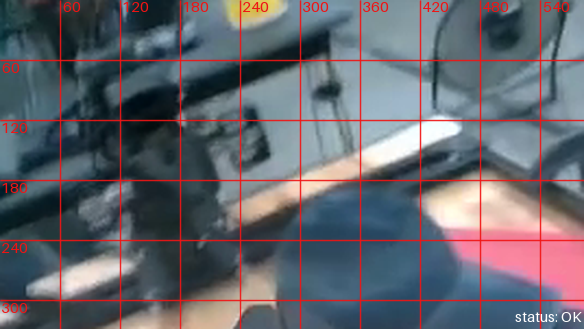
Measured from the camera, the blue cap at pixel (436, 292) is 535 mm away.
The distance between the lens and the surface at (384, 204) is 603 mm.
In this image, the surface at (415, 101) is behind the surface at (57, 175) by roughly 2199 mm.
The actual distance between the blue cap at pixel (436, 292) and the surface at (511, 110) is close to 2668 mm.
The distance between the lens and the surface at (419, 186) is 851 mm.
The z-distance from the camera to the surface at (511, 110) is 3065 mm.
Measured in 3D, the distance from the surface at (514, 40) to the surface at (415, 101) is 491 mm.
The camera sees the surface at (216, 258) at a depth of 793 mm.
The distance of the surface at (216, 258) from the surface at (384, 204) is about 260 mm.
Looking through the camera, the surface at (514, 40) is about 3056 mm away.
